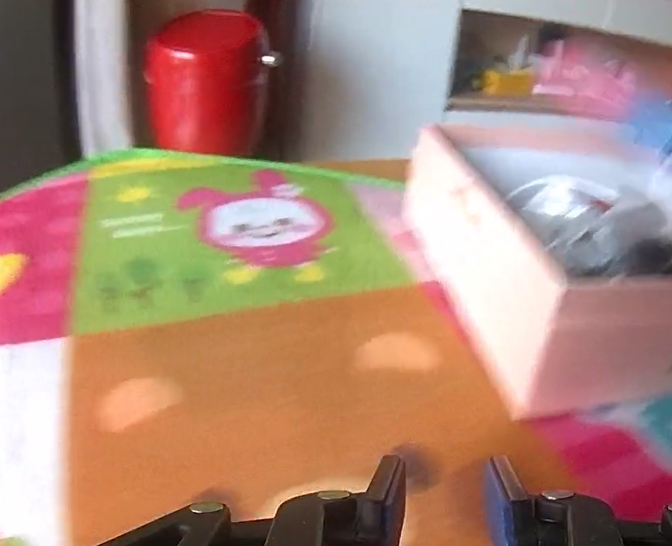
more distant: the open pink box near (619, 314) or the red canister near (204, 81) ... The red canister
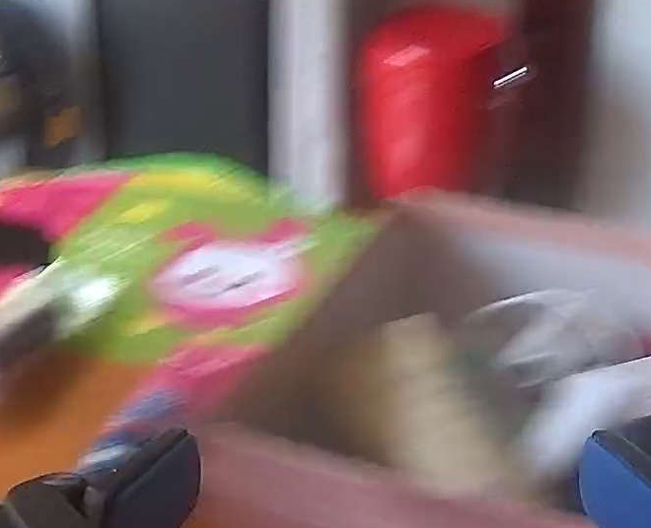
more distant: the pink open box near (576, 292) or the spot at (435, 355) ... The pink open box near (576, 292)
